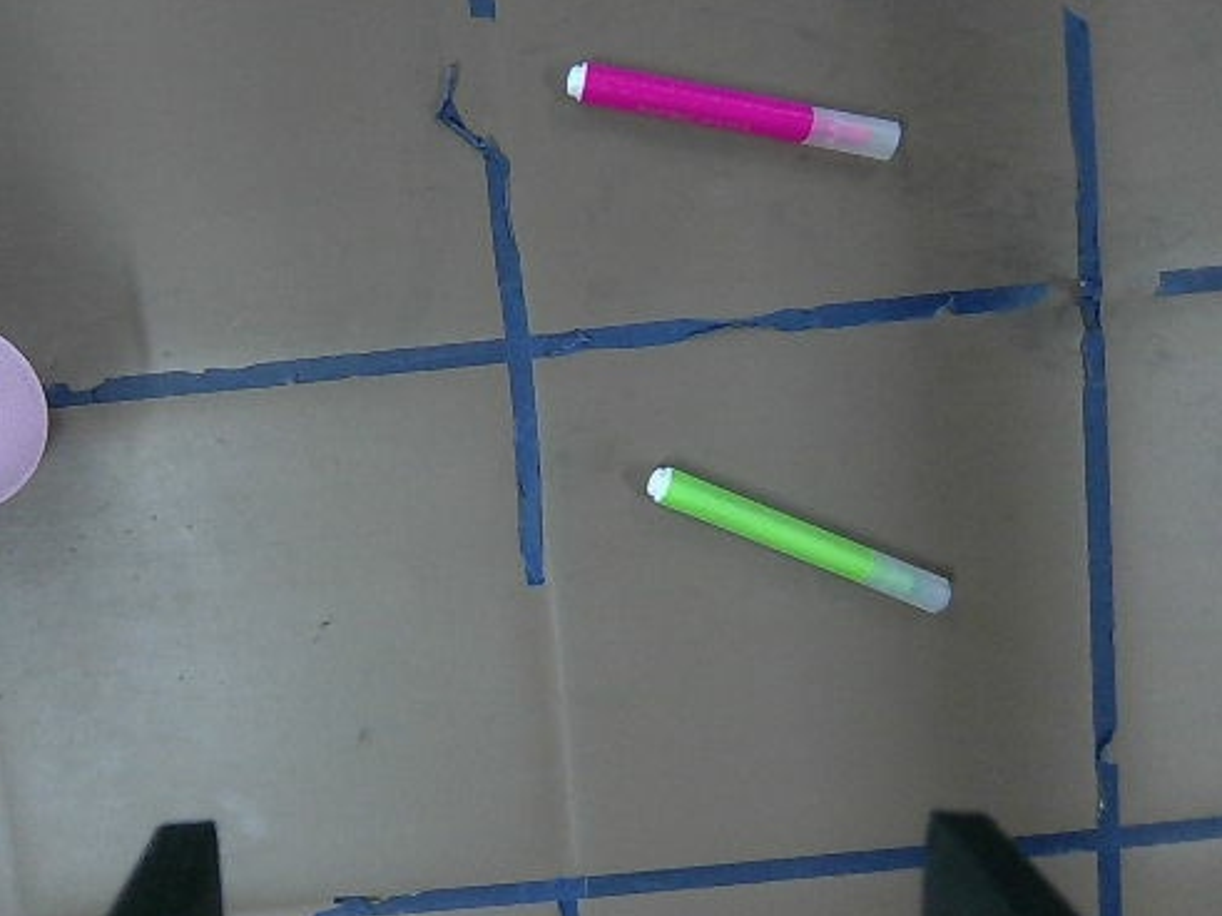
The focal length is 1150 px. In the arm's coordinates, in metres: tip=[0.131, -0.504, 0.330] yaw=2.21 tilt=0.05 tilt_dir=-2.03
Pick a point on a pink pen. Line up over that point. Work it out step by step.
Pink pen: at (593, 83)
Going straight down, the gripper lands at: (529, 525)
Error right in the picture: about 0.027 m
Error up in the picture: about 0.181 m
Picture right, in the arm's axes = (cos(yaw), sin(yaw)) = (cos(2.21), sin(2.21)) = (-0.597, 0.803)
Picture up, in the arm's axes = (-sin(yaw), cos(yaw)) = (-0.803, -0.597)
Move = error right * picture right + error up * picture up = 0.027 * (-0.597, 0.803) + 0.181 * (-0.803, -0.597) = (-0.161, -0.086) m
Target = tip + move = (0.131, -0.504) + (-0.161, -0.086) = (-0.030, -0.590) m
Distance to move = sqrt((-0.161)^2 + (-0.086)^2) = 0.183 m
Lined up before moving (within 0.02 m)? 0.183 >= 0.02, so no
